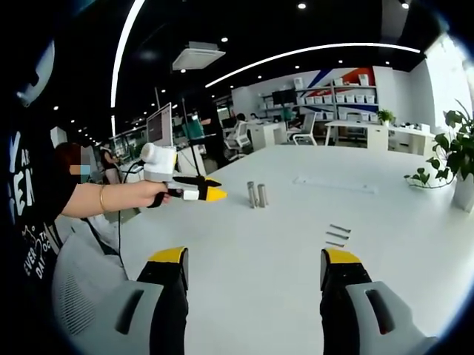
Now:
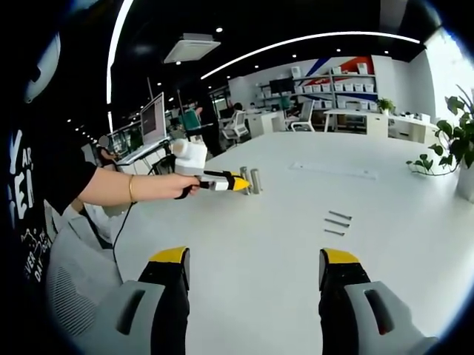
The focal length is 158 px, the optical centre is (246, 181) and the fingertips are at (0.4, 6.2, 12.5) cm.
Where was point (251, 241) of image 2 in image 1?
[257, 252]
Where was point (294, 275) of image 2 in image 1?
[296, 282]
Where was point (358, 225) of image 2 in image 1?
[357, 237]
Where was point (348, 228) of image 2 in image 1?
[347, 240]
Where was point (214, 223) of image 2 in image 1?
[220, 234]
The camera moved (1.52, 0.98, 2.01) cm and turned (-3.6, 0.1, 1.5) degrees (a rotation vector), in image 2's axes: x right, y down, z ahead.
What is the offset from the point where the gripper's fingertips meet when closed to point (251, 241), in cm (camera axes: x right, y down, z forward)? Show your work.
Match in image 1: (257, 252)
Lens distortion: small
Corrected for the turn = (257, 252) rotated by (3.6, -0.1, -1.5) degrees = (258, 240)
Disparity in x = 258 - 251 = 7 px, too small to triangulate
Estimated depth ≈ 27.0 cm
Right of the camera ≈ 0.9 cm
Down from the camera ≈ 10.9 cm
Offset = (right, down, depth) - fingertips = (0.9, 10.9, 27.0) - (0.4, 6.2, 12.5) = (0.5, 4.7, 14.5) cm
If I closed now, would that point be between the fingertips? no
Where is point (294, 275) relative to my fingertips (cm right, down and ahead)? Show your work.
Match in image 1: (296, 282)
Lens distortion: too large to triangulate
Estimated depth ≈ 19.0 cm
Right of the camera ≈ 6.9 cm
Down from the camera ≈ 13.7 cm
Offset = (right, down, depth) - fingertips = (6.9, 13.7, 19.0) - (0.4, 6.2, 12.5) = (6.5, 7.5, 6.5) cm
If I closed now, would that point be between the fingertips? no
